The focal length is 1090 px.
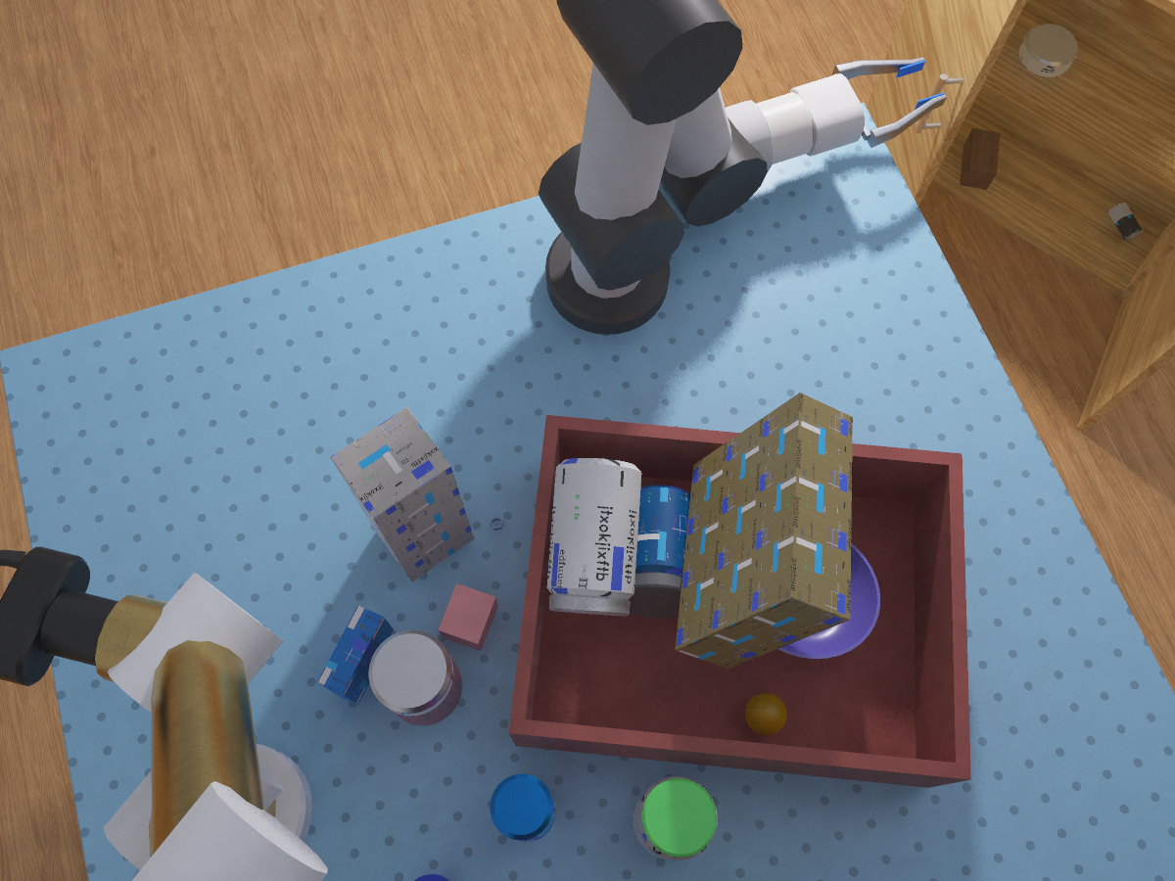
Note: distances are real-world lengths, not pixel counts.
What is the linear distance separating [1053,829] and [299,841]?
71.3 cm

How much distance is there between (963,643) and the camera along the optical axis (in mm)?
979

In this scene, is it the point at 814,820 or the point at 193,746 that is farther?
the point at 814,820

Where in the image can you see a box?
(355, 655)

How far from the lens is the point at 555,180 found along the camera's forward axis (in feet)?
3.561

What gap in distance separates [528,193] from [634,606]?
117.8 centimetres

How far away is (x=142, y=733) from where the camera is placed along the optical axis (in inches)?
41.73

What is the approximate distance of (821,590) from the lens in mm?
853

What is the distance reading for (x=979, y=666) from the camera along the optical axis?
42.99 inches

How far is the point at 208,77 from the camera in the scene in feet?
6.951

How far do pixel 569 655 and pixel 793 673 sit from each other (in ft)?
0.733

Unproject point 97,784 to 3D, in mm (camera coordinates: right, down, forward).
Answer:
(-468, 329, 1043)

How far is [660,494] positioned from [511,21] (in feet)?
4.775

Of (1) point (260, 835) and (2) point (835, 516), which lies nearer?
(1) point (260, 835)

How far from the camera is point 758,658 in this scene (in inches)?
42.88

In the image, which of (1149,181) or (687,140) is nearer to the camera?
(687,140)

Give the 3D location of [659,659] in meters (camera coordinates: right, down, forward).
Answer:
(0.072, 0.218, 1.088)

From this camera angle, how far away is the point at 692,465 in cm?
110.9

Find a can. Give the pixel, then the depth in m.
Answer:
[522, 808], 0.912 m
